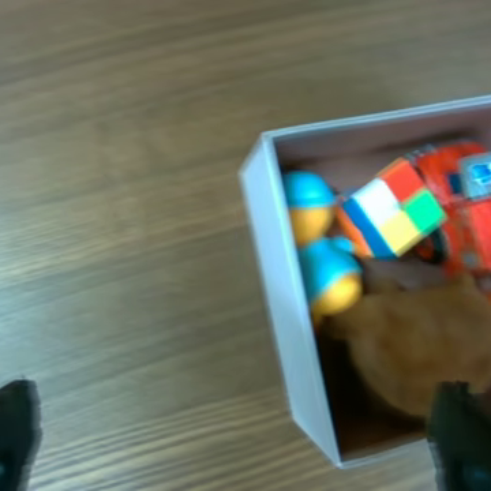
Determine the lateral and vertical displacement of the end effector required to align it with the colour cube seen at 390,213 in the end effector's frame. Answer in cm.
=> right: 10.5 centimetres, down: 3.9 centimetres
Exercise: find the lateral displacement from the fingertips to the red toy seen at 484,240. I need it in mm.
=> right: 164 millimetres
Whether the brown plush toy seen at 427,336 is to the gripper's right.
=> yes
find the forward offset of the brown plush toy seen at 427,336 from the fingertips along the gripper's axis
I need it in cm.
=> 15.5 centimetres
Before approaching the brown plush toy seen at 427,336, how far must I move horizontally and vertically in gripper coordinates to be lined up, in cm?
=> right: 12.2 centimetres, down: 10.1 centimetres
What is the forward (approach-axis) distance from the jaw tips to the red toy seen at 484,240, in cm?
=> 19.1 centimetres
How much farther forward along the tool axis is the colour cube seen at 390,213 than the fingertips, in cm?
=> 20.7 centimetres
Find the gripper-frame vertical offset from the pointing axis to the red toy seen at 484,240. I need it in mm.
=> down: 52 millimetres
